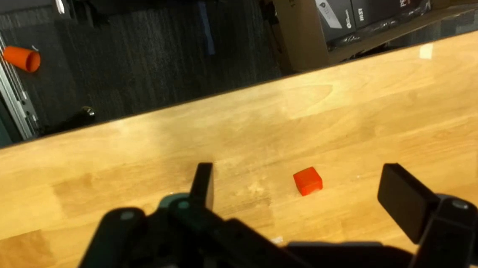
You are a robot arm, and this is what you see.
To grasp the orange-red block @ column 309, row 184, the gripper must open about 5 centimetres.
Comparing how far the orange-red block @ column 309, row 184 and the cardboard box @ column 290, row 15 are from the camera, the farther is the cardboard box.
